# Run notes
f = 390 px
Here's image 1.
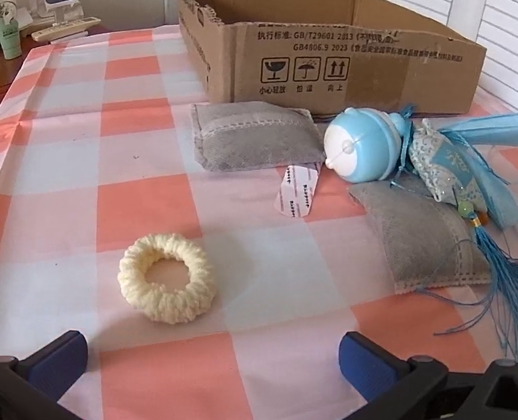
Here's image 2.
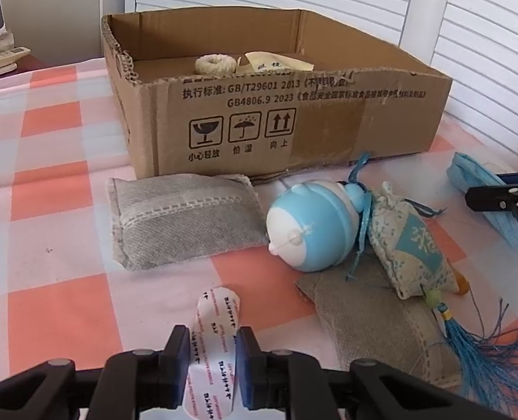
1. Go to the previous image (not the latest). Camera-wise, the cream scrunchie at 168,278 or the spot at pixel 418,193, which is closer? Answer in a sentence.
Of the cream scrunchie at 168,278 and the spot at pixel 418,193, the shallower in depth is the cream scrunchie at 168,278.
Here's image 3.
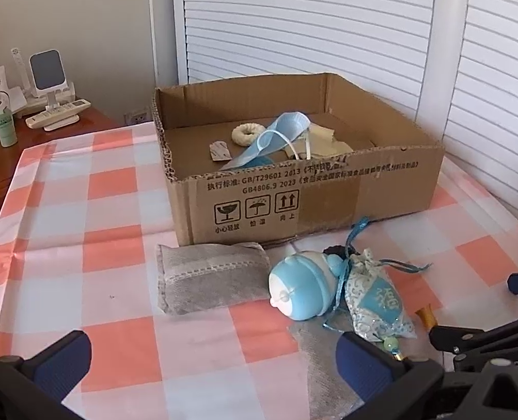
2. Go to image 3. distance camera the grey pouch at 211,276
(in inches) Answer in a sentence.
The grey pouch at 211,276 appears at a camera distance of 10.8 inches.
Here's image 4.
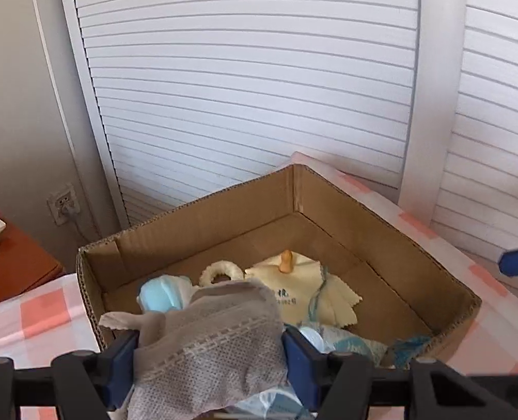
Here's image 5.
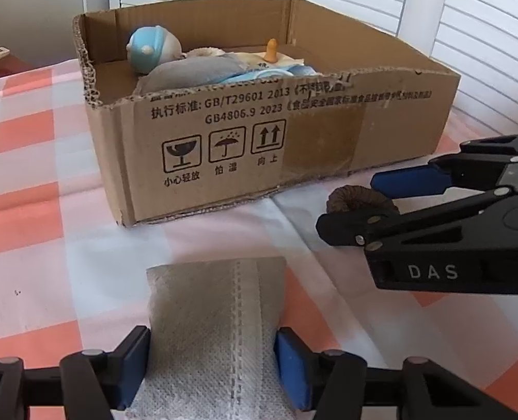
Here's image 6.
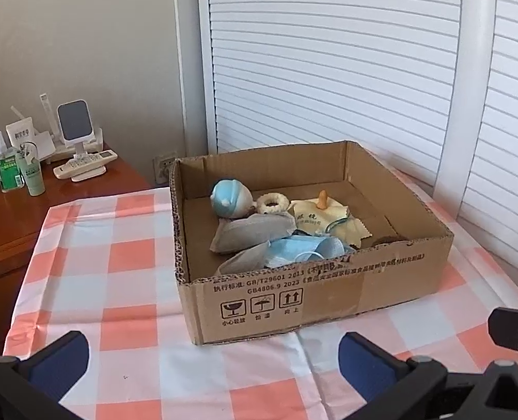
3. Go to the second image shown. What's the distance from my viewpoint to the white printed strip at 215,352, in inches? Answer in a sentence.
Along the camera's viewing axis, the white printed strip at 215,352 is 6.1 inches out.
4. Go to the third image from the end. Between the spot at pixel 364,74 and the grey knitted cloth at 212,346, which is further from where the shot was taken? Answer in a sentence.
Between the grey knitted cloth at 212,346 and the spot at pixel 364,74, the greater distance from the camera belongs to the spot at pixel 364,74.
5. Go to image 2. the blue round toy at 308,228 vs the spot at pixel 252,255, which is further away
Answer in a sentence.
Between the blue round toy at 308,228 and the spot at pixel 252,255, the greater distance from the camera belongs to the spot at pixel 252,255.
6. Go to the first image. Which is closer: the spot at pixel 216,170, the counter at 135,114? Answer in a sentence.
Of the spot at pixel 216,170 and the counter at 135,114, nearest the camera position is the spot at pixel 216,170.
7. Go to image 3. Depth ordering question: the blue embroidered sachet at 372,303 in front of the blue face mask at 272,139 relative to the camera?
yes
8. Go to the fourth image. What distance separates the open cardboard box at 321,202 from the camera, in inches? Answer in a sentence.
Along the camera's viewing axis, the open cardboard box at 321,202 is 16.0 inches out.
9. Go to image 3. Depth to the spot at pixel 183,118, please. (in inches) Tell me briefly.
The spot at pixel 183,118 sits 19.2 inches from the camera.
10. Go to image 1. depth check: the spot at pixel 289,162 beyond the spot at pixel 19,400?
yes
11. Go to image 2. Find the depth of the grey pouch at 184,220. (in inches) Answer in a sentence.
In camera coordinates, the grey pouch at 184,220 has a depth of 7.8 inches.
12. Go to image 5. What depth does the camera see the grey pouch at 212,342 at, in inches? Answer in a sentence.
The grey pouch at 212,342 appears at a camera distance of 5.5 inches.
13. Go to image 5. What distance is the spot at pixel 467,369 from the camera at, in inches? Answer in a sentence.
The spot at pixel 467,369 appears at a camera distance of 6.4 inches.
